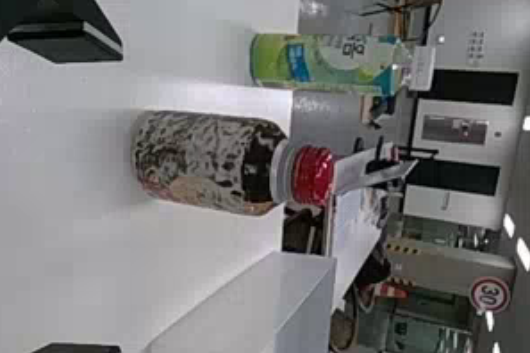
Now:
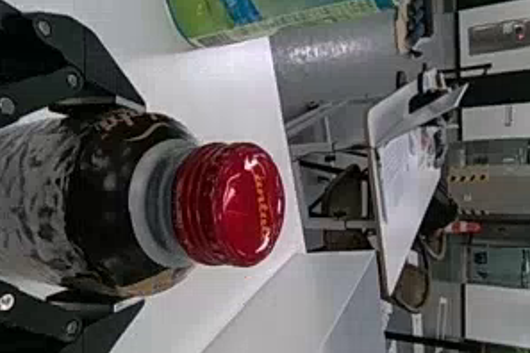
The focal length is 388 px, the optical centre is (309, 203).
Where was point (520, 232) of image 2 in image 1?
[440, 310]
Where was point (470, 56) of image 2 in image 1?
[421, 139]
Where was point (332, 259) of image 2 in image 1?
[302, 258]
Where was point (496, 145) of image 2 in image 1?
[432, 225]
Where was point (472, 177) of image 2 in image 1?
[405, 249]
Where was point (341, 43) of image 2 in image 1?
[314, 102]
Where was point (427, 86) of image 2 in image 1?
[383, 155]
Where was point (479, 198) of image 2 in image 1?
[408, 270]
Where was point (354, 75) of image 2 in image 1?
[319, 132]
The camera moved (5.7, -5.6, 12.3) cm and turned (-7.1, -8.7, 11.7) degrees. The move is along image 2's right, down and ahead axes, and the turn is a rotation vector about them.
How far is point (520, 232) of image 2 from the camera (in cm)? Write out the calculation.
Same point in image 1: (440, 310)
Lens distortion: small
With the camera's turn undone = (440, 310) rotated by (7.1, 8.7, -11.7) degrees = (521, 230)
Parallax in y = 230 − 232 = -2 px, too small to triangulate
Estimated depth ≈ 1132.8 cm
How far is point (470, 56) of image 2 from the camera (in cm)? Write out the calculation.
Same point in image 1: (421, 139)
Lens distortion: small
With the camera's turn undone = (421, 139) rotated by (7.1, 8.7, -11.7) degrees = (471, 53)
Parallax in y = 53 − 56 = -3 px, too small to triangulate
Estimated depth ≈ 914.8 cm
